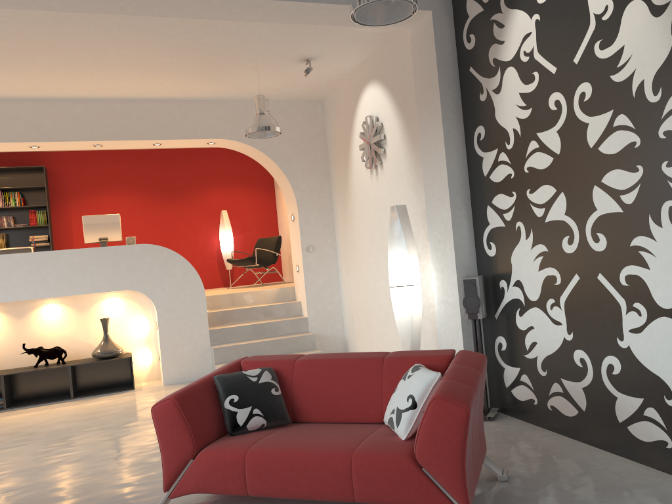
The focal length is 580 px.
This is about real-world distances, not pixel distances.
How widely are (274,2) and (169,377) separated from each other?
4655 mm

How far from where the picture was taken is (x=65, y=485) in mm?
3924

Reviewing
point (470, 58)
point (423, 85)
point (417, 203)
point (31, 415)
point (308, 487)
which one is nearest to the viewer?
point (308, 487)

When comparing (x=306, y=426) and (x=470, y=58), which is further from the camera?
(x=470, y=58)

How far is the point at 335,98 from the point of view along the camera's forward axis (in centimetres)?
750

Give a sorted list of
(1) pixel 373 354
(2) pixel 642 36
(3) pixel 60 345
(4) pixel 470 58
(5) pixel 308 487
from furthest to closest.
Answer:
(3) pixel 60 345
(4) pixel 470 58
(1) pixel 373 354
(2) pixel 642 36
(5) pixel 308 487

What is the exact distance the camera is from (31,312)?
7019mm

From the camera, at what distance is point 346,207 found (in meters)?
7.46

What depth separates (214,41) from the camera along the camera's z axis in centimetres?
551

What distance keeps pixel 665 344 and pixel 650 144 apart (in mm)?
1098

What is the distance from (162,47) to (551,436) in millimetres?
4741

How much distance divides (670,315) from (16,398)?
22.6ft

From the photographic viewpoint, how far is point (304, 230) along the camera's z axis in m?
7.76

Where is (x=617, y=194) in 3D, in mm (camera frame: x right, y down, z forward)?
(1643, -335, 3400)

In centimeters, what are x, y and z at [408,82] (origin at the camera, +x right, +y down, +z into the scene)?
(70, -164, 564)

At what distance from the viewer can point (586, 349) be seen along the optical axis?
12.3 ft

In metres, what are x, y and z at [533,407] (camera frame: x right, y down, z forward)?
(1.45, 1.15, 4.28)

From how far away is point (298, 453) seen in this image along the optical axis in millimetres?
2992

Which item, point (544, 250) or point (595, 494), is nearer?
point (595, 494)

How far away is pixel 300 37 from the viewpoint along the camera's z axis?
5.60 metres

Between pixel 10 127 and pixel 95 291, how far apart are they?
6.84 feet

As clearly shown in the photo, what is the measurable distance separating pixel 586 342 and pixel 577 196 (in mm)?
934

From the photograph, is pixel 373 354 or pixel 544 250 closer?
pixel 373 354
